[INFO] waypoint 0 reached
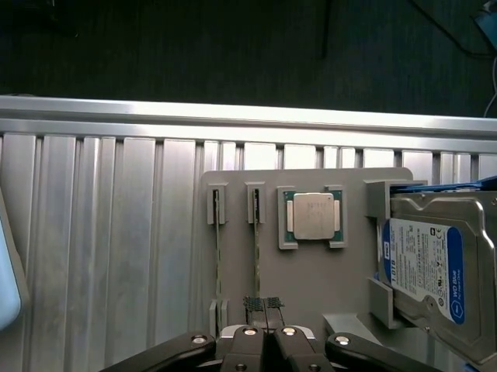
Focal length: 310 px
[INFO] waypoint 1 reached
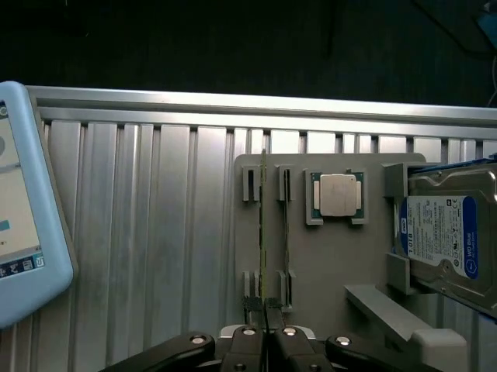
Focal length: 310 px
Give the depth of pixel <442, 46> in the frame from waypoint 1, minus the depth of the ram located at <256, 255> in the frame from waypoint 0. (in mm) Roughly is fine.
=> 953 millimeters.
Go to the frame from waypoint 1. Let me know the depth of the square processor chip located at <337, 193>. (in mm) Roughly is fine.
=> ~310 millimeters.
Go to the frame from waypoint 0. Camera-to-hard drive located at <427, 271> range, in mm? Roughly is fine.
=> ~211 millimeters.
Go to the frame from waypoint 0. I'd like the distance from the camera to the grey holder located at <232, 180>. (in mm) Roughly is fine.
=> ~295 millimeters.
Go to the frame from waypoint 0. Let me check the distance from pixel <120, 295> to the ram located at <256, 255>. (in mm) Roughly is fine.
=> ~141 millimeters.
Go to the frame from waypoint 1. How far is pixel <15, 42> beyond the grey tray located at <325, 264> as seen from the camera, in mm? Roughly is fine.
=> ~839 millimeters.
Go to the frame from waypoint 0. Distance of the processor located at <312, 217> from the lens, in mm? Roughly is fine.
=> ~281 millimeters.
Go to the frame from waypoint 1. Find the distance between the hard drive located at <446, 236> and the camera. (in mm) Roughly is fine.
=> ~236 millimeters.
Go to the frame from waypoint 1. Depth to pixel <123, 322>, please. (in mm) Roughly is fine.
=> ~323 millimeters.
